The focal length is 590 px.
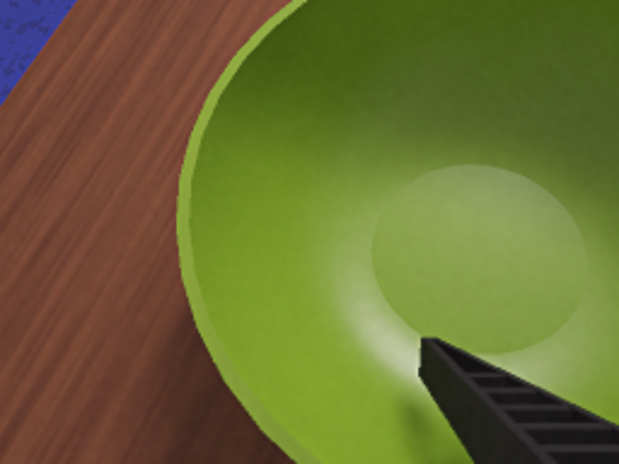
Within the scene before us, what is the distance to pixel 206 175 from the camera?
0.143m

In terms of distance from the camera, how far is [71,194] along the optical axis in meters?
0.198

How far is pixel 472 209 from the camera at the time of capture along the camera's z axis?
0.572ft

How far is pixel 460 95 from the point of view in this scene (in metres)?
0.180

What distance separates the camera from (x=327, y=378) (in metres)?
0.148

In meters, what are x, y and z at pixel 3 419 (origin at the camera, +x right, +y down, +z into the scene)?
(-0.092, 0.056, 0.172)

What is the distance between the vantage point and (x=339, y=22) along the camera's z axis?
0.163m

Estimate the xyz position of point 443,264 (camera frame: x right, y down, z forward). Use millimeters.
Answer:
(36, 9, 170)

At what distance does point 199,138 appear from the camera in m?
0.140

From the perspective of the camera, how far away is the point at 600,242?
0.166 meters

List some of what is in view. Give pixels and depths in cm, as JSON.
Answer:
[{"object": "bowl", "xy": [530, 218], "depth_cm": 17.1}]
